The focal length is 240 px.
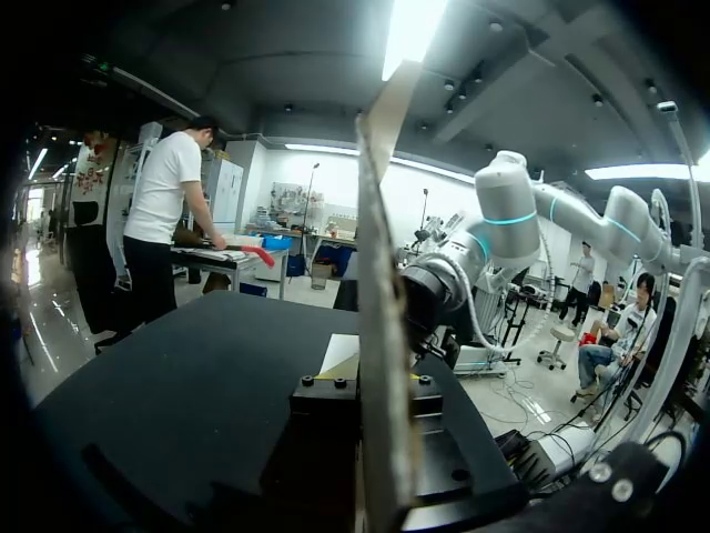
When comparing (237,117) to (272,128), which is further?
(272,128)

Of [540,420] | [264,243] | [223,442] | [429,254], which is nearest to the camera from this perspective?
[223,442]

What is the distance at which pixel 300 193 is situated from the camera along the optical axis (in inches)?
172.80

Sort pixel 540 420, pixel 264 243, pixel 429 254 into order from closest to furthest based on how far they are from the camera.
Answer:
1. pixel 429 254
2. pixel 540 420
3. pixel 264 243

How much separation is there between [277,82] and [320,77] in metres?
0.727

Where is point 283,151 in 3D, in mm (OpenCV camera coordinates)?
(-1712, -2562, 4166)

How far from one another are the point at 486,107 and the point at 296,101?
3128mm

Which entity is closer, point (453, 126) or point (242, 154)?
point (453, 126)

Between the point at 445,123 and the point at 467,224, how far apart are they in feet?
11.895

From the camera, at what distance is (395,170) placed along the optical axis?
14.295 feet

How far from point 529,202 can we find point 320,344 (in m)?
0.497

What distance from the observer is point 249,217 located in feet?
13.432

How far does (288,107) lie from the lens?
332.2 cm

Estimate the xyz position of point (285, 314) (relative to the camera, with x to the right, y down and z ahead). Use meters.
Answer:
(-0.221, 0.111, 0.614)

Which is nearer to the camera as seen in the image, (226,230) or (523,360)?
(523,360)

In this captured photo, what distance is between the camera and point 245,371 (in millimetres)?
342

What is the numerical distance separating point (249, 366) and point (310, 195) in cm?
448.6

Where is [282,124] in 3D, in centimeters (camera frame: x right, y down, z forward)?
(-160.1, -287.6, 360.9)

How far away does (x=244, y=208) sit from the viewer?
382.8cm

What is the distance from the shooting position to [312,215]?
449.0cm

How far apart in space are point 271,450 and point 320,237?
4164mm

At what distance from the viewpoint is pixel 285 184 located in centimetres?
431.4

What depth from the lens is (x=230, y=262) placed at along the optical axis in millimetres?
1137
